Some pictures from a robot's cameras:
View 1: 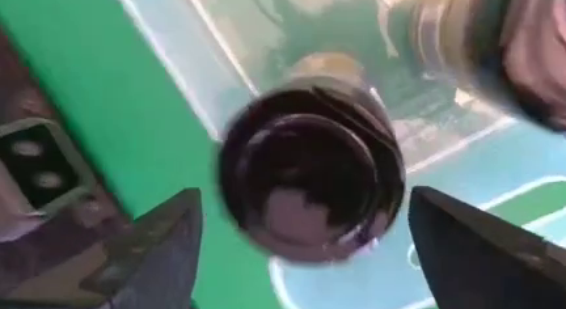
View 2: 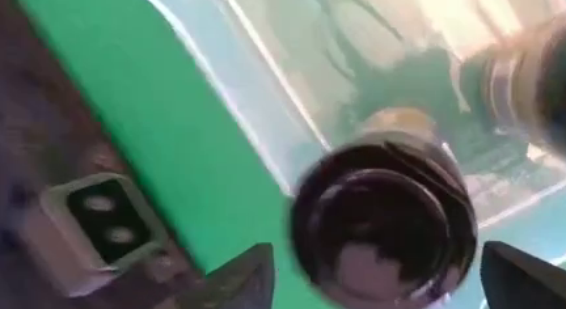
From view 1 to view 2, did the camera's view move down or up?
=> up
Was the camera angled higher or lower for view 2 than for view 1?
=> higher
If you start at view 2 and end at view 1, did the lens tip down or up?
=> down
